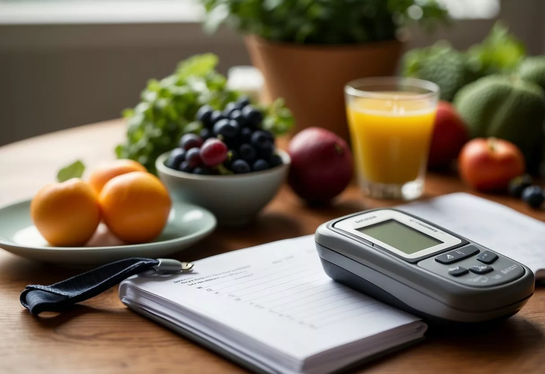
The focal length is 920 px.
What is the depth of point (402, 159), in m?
0.81
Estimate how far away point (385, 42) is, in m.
0.89
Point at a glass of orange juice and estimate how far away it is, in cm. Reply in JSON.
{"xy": [391, 133], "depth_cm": 80.2}
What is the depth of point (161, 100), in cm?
79.5
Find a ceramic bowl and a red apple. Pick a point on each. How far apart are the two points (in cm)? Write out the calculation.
Ceramic bowl: pixel (226, 189), depth ≈ 71.6 cm
Red apple: pixel (319, 164), depth ≈ 76.8 cm
Difference across the image ≈ 7.8 cm
Depth difference = 76.8 − 71.6 = 5.2 cm
Straight-line distance = √(difference across the image² + depth difference²) = √(7.8² + 5.2²) = 9.4 cm
